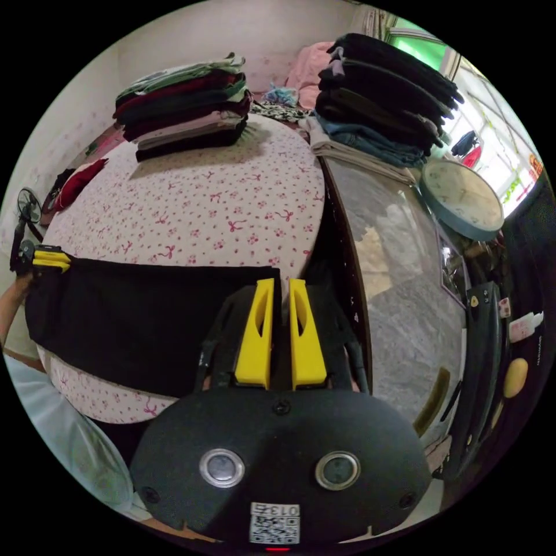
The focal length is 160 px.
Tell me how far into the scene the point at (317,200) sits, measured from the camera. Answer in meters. 0.330 m
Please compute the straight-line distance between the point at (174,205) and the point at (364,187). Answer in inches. 17.8 in
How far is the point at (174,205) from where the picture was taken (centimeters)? 29.5 cm
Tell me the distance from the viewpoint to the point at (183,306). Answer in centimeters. 22.1 cm
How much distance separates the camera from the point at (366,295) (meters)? 0.231 m
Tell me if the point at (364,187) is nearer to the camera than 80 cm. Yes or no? yes
